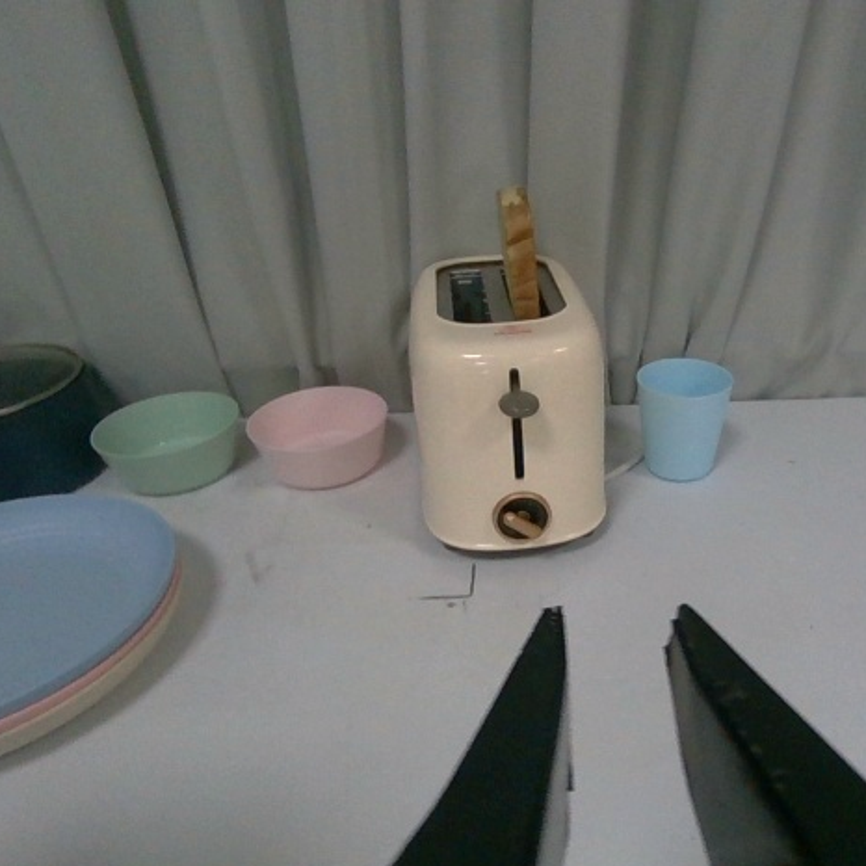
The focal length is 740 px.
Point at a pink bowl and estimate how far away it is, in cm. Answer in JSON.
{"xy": [307, 456], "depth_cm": 59.4}
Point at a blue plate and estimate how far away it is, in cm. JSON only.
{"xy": [43, 584], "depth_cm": 50.8}
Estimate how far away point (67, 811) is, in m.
0.373
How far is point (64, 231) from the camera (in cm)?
60.3
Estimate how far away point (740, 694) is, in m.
0.082
